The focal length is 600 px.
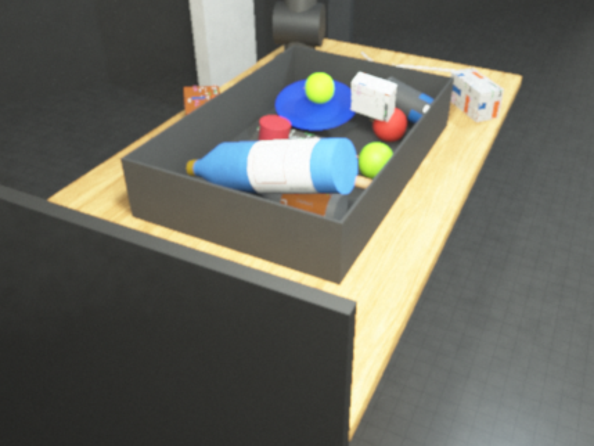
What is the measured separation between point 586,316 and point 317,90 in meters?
1.224

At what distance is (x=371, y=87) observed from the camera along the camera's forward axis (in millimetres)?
1182

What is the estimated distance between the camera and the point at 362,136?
4.305ft

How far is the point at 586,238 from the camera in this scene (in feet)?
7.213

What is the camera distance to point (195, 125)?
3.836ft

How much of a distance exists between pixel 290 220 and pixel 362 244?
5.65 inches

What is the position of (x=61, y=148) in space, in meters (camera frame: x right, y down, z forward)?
(-1.038, -0.334, 2.782)

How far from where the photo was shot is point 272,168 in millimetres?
963

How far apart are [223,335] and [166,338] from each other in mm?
90

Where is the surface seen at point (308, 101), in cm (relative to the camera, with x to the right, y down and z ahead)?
(2.6, -27.1, 133.6)

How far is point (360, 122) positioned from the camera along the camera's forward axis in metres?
1.365

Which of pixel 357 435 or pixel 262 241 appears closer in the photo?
pixel 262 241

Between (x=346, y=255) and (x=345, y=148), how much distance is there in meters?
0.168

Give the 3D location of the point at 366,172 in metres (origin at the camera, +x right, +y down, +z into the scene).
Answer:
(0.133, -0.097, 1.141)

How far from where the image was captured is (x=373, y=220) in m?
1.006

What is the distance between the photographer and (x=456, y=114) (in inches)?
55.27

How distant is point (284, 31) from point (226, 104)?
370 mm

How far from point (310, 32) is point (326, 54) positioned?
0.394 ft

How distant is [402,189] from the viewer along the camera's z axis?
1128 mm
